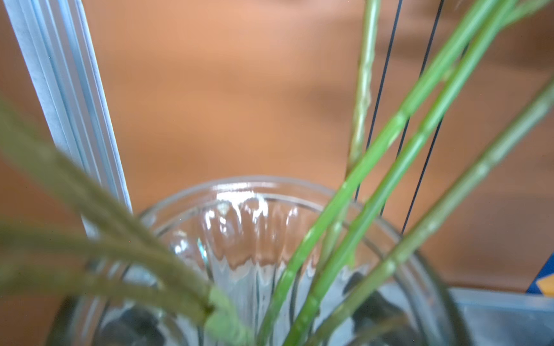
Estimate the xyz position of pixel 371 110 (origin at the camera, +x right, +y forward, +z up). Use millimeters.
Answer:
(106, 250, 66)

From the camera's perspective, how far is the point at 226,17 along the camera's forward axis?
0.691 ft

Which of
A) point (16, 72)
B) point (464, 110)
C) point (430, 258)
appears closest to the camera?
point (16, 72)

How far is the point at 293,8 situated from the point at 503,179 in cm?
31.2

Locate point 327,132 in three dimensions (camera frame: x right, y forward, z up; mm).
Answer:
(59, 259, 46)

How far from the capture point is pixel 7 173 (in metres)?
0.182

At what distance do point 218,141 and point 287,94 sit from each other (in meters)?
0.098

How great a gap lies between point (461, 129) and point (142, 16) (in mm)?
366

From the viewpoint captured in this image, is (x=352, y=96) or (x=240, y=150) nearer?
(x=352, y=96)

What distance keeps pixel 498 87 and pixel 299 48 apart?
0.699 ft

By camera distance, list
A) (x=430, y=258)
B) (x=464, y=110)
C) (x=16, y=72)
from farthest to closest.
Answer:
(x=430, y=258)
(x=464, y=110)
(x=16, y=72)

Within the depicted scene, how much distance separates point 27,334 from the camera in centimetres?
20.9

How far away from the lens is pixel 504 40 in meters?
0.224

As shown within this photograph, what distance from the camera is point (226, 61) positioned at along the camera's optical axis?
0.227 m

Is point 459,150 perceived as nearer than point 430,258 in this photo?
Yes

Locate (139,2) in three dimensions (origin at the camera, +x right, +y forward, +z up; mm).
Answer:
(-140, 203, 163)

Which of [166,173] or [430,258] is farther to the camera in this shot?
[430,258]

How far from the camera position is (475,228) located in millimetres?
313

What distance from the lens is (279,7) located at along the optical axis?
208 mm

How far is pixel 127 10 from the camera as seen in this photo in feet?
0.676

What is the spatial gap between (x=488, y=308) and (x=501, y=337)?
37mm

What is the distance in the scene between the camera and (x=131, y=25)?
0.694ft

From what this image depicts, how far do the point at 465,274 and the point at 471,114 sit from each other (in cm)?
23.2
